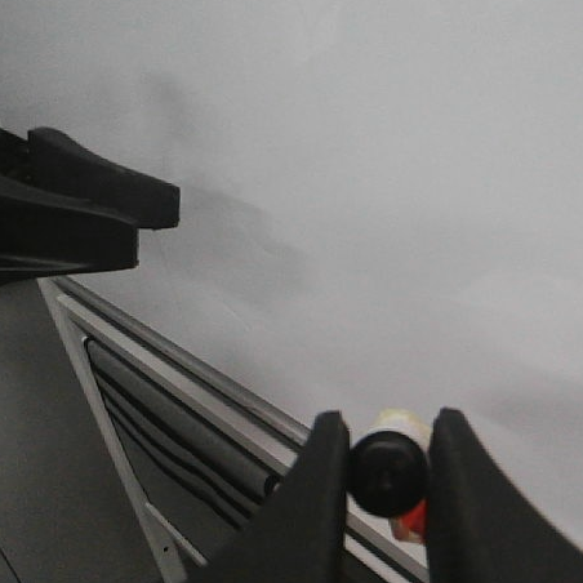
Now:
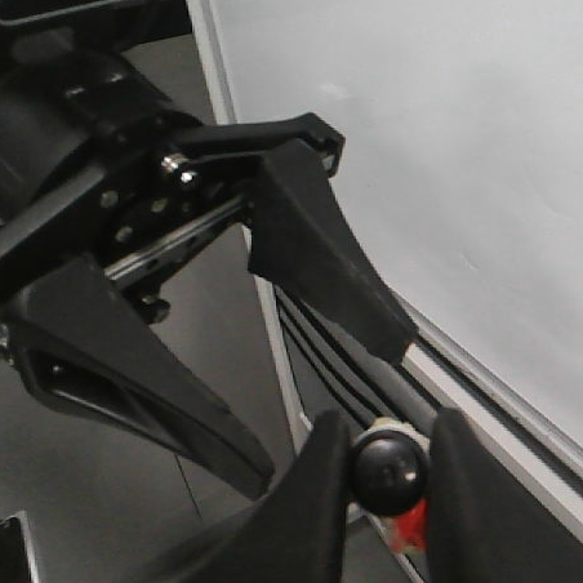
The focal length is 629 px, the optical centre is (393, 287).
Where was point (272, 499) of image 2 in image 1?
on the gripper
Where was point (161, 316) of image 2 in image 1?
moved
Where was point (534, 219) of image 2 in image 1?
[256, 262]
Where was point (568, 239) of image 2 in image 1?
[280, 273]
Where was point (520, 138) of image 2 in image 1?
[229, 198]
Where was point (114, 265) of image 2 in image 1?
out of view
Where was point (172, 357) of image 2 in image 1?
moved
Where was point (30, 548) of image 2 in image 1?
out of view
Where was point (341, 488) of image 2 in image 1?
on the gripper
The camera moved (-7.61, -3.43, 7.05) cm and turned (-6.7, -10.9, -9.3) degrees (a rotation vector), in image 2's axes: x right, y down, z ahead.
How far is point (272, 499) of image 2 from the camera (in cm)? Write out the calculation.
In image 1: it moves with the camera, so can't triangulate
Depth ≈ 8.2 cm
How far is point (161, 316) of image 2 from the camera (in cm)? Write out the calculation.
In image 1: it moved, so can't triangulate
Depth ≈ 19.7 cm
